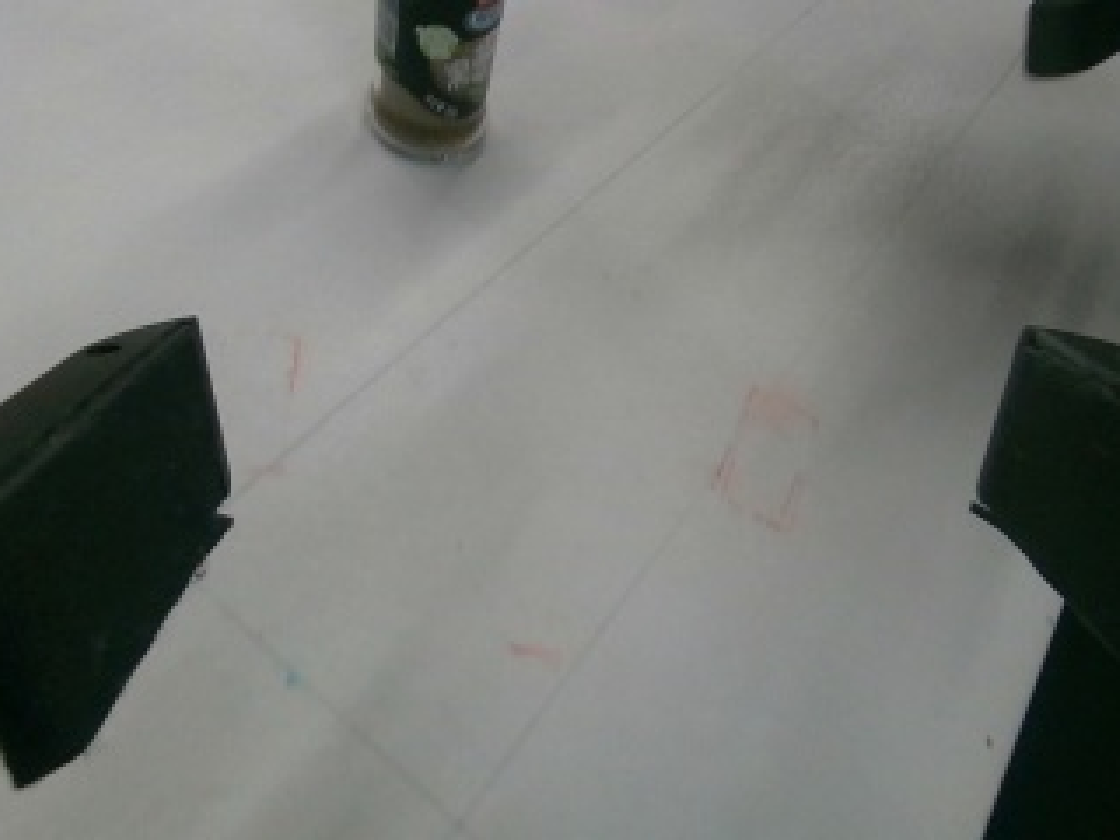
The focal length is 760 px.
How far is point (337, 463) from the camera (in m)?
0.20
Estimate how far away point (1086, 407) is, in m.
0.07
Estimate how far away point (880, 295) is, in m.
0.28
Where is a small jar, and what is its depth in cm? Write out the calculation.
Pixel: (435, 33)
Endpoints: (383, 72), (487, 82)
Apparent size = √((487 − 383)² + (82 − 72)²) = 104 px
Actual size ≈ 3.2 cm
Depth = focal length × actual size ÷ apparent size = 760 × 3.2 ÷ 104 = 23.4 cm
